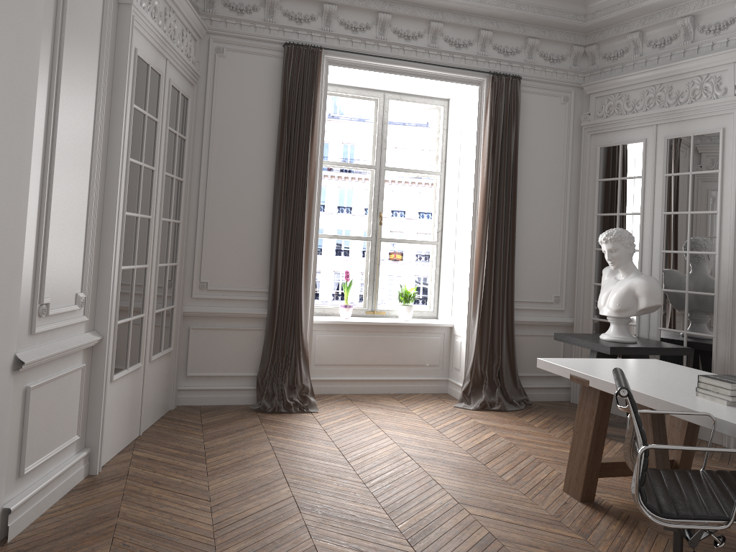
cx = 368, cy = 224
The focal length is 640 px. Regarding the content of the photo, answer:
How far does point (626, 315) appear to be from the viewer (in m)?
5.02

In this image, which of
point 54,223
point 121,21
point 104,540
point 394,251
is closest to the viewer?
point 104,540

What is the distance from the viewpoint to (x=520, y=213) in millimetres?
6205

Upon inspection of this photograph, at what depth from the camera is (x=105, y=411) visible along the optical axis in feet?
12.1

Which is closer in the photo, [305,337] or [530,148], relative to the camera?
[305,337]

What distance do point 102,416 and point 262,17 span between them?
3.50 meters

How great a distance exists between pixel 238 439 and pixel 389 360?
6.80 ft

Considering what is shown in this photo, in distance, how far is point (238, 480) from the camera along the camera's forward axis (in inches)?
144

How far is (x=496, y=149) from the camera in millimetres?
6009

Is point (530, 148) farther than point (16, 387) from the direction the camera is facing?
Yes

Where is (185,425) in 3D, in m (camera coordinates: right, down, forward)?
(-1.35, 1.48, 4.69)

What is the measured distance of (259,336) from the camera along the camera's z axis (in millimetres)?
5463

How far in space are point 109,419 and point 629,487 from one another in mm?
3195

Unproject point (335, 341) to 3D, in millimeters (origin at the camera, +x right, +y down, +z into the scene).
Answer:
(-309, 1110, 6008)

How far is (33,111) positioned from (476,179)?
13.5 feet

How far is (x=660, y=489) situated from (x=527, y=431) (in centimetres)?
270

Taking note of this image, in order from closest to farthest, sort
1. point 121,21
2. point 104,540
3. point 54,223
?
1. point 104,540
2. point 54,223
3. point 121,21

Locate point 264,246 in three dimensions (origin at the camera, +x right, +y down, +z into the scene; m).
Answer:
(-0.90, 0.19, 5.50)

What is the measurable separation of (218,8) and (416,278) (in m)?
5.26

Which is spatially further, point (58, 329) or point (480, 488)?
point (480, 488)

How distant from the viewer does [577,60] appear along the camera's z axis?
6.38 metres

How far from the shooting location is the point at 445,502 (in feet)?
11.5

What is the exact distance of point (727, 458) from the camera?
463 centimetres
